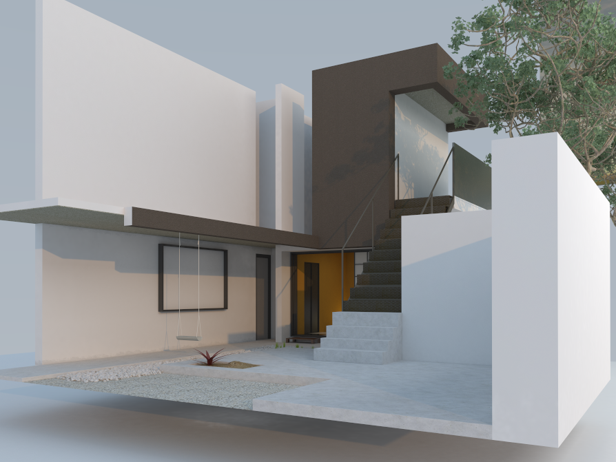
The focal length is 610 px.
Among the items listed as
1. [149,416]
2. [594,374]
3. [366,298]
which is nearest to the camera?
[594,374]

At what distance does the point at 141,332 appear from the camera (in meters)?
11.0

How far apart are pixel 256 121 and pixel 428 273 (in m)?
7.58

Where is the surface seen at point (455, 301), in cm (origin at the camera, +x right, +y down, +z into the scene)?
(220, 104, 898)

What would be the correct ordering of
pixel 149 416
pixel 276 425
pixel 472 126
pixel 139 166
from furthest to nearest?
pixel 472 126 > pixel 139 166 > pixel 149 416 > pixel 276 425

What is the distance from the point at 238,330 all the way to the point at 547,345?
962cm

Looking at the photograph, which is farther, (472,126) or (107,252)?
(472,126)

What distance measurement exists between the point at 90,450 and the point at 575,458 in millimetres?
5395

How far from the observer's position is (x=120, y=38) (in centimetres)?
1110

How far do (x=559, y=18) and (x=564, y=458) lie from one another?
590 cm

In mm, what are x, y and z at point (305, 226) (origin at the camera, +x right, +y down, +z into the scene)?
(-63, -121, 16140)

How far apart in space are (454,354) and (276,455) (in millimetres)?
3538

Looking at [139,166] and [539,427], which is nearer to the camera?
[539,427]

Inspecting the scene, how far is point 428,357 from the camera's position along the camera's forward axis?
9106 mm

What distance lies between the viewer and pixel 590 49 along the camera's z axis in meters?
9.94

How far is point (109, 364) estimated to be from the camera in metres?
9.23

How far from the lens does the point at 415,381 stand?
699 cm

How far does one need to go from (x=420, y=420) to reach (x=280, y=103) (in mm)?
10145

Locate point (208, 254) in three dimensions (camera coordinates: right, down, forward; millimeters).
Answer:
(-2076, 490, 12697)

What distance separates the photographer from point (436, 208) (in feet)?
37.8

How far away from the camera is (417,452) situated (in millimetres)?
6628

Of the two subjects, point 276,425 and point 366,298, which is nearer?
point 276,425

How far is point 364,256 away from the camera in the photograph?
13049 mm
